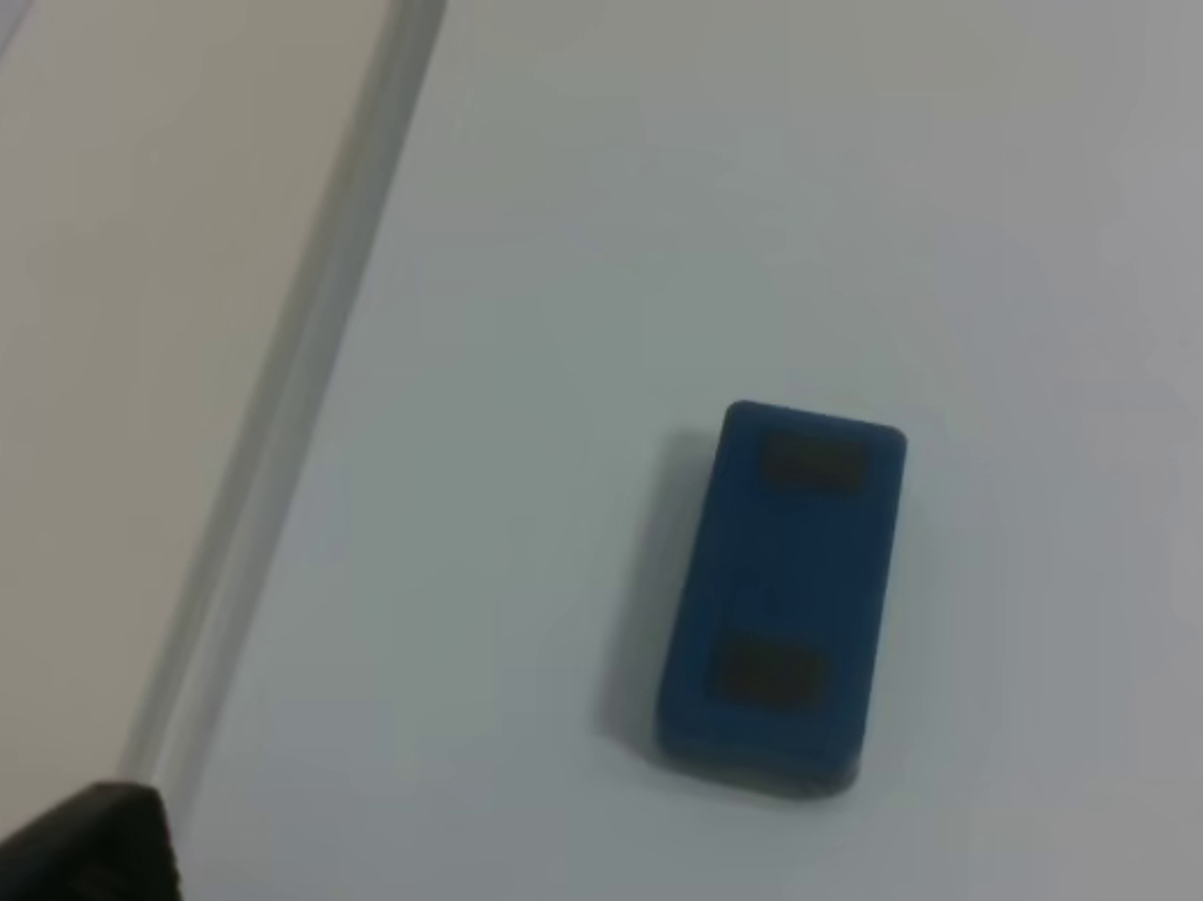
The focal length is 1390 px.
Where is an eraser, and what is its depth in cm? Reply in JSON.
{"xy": [783, 594], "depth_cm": 35.2}
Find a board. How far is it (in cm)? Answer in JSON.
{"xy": [1059, 276], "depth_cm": 44.3}
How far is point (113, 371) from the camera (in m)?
0.437
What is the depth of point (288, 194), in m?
0.477
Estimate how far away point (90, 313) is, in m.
0.448
